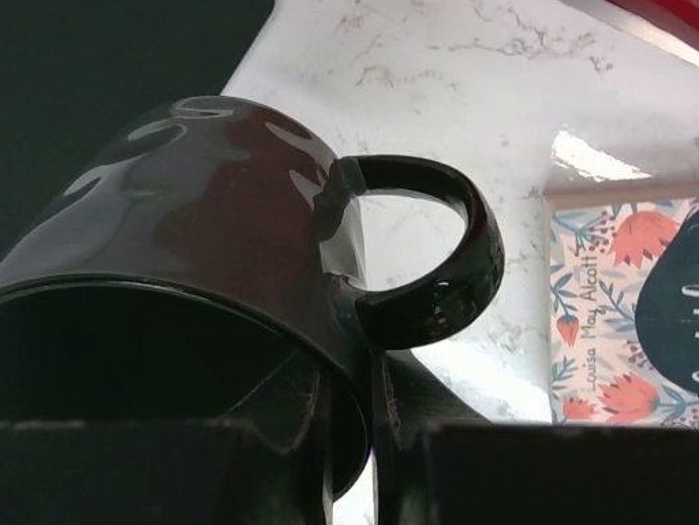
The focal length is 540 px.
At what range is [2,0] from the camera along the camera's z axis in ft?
1.098

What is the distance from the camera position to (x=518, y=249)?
0.290 meters

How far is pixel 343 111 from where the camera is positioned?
29.5 centimetres

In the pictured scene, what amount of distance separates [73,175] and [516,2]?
29.3 cm

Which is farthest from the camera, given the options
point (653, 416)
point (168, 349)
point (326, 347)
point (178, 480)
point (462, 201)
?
point (653, 416)

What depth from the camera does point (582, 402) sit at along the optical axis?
280 millimetres

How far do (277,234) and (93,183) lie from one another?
4.1 cm

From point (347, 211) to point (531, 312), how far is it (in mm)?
192

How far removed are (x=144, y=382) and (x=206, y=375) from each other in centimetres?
1.7

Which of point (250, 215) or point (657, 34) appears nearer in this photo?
point (250, 215)

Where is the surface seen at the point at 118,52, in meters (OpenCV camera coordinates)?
(-0.141, -0.128, 0.323)

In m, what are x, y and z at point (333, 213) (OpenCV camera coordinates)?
(-0.004, -0.012, 0.131)

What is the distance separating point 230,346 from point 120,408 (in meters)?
0.034

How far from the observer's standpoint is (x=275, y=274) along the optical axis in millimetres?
103

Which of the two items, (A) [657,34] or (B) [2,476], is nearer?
(B) [2,476]

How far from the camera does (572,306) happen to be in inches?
10.33

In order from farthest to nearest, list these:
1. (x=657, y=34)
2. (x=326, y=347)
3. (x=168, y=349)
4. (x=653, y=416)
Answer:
(x=653, y=416)
(x=657, y=34)
(x=168, y=349)
(x=326, y=347)

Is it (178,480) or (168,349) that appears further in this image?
(168,349)

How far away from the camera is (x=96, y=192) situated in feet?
0.357

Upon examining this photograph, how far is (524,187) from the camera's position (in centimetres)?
28.0

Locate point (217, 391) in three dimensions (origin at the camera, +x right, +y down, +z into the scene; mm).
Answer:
(-39, 38, 159)

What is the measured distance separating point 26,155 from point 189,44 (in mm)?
146

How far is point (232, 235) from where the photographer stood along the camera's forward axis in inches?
4.05
